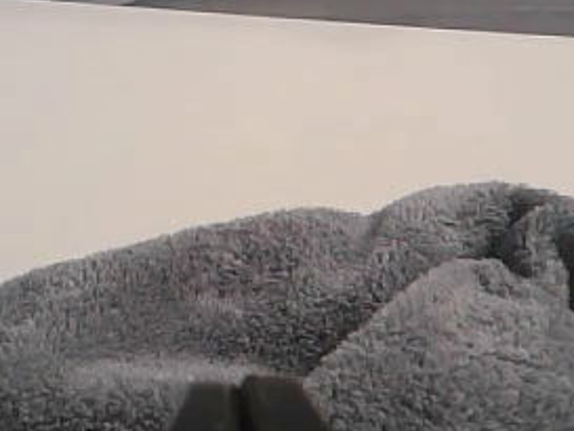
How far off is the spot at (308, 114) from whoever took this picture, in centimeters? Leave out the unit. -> 57.7
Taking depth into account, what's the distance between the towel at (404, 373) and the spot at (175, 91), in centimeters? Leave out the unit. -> 38.2
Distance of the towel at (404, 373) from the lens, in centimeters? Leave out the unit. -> 24.6
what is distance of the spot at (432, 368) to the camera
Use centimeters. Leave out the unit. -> 24.7
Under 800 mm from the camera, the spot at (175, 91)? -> yes
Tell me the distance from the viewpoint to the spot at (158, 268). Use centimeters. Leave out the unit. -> 30.9
